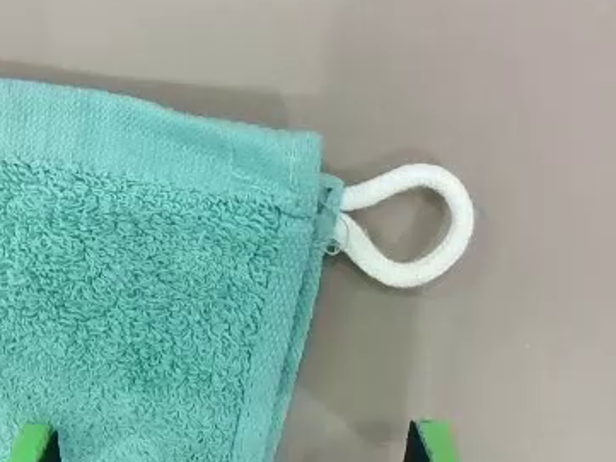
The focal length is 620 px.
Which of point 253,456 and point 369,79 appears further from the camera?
point 253,456

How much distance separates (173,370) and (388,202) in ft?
0.214

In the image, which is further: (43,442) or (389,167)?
(389,167)

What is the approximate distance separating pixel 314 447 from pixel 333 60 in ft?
0.318

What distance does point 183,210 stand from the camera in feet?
0.438

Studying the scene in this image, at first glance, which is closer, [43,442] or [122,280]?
[43,442]

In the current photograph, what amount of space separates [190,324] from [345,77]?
0.067m

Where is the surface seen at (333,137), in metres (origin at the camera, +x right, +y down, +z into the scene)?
(0.006, -0.020, 0.134)

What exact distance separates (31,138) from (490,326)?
4.65 inches

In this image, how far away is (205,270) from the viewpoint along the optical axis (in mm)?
138

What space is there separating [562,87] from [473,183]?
0.031 m

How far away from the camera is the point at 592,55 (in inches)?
5.19

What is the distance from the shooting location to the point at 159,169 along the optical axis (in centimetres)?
13.1

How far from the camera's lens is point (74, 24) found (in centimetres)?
12.2

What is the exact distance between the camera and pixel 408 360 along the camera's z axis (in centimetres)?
15.0

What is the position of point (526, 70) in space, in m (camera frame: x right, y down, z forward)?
(0.050, -0.036, 0.132)

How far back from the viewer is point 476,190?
0.457ft

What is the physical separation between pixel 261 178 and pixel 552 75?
2.79 inches

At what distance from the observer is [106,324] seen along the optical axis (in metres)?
0.141

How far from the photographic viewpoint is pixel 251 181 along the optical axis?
131 mm

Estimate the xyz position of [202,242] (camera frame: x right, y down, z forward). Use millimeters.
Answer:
(-23, 3, 136)
